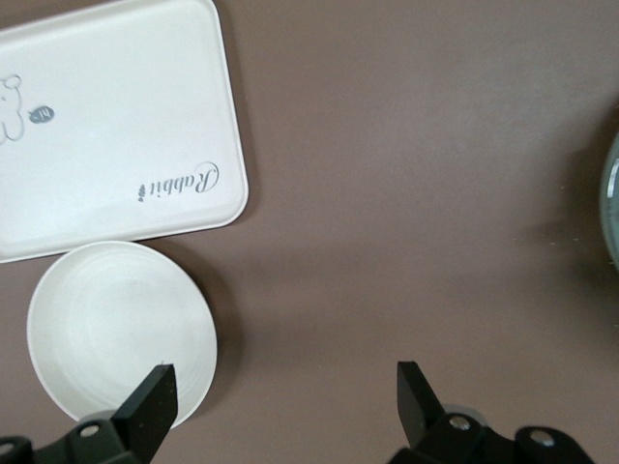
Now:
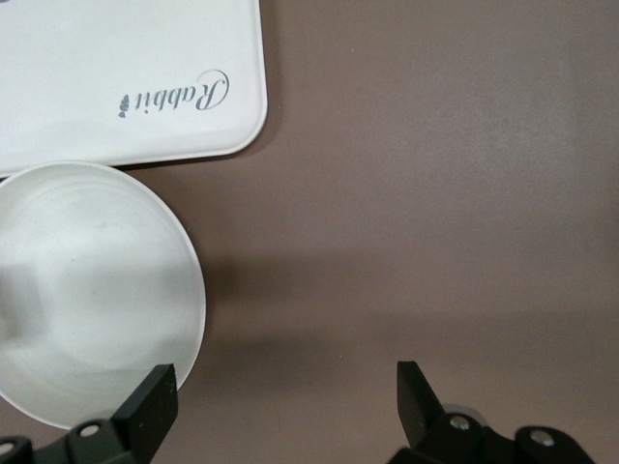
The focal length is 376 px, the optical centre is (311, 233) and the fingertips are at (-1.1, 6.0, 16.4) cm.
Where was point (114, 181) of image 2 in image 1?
[139, 251]
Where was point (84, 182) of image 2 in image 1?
[117, 252]
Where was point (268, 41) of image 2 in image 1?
[244, 138]
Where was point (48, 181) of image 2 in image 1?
[90, 254]
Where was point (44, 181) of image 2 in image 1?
[87, 254]
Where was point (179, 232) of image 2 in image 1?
[191, 285]
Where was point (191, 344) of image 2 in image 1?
[207, 368]
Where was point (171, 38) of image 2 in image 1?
[172, 140]
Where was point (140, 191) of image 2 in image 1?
[160, 259]
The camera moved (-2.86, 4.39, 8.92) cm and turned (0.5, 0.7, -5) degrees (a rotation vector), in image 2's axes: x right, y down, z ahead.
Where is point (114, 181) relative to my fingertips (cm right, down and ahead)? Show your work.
In image 1: (139, 251)
Lens distortion: small
With the camera's turn undone = (139, 251) rotated by (-0.5, -0.7, 5) degrees = (132, 239)
Disparity in y = 239 - 181 = 58 px
Pixels from centre = 239 - 233 = 6 px
Depth = (focal length * move down - pixels from centre * move ahead) / disparity = (376 * 4.39 - 6 * 8.92) / 58 = (1650.64 - 53.52) / 58 = 1597.12 / 58 = 27.5 cm
Right of the camera: about -14.5 cm
Down from the camera: about -3.9 cm
Offset = (right, down, depth) - fingertips = (-14.5, -3.9, 27.5) - (-1.1, 6.0, 16.4) = (-13.4, -9.9, 11.1) cm
Is that point where the fingertips would close? no
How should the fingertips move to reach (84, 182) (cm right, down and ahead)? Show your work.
In image 1: (117, 252)
Lens distortion: small
With the camera's turn undone = (117, 252) rotated by (-0.5, -0.7, 5) degrees = (110, 238)
Disparity in y = 238 - 182 = 56 px
Pixels from centre = 238 - 233 = 5 px
Depth = (focal length * move down - pixels from centre * move ahead) / disparity = (376 * 4.39 - 5 * 8.92) / 56 = (1650.64 - 44.6) / 56 = 1606.04 / 56 = 28.7 cm
Right of the camera: about -17.5 cm
Down from the camera: about -4.0 cm
Offset = (right, down, depth) - fingertips = (-17.5, -4.0, 28.7) - (-1.1, 6.0, 16.4) = (-16.4, -10.0, 12.3) cm
Is that point where the fingertips would close? no
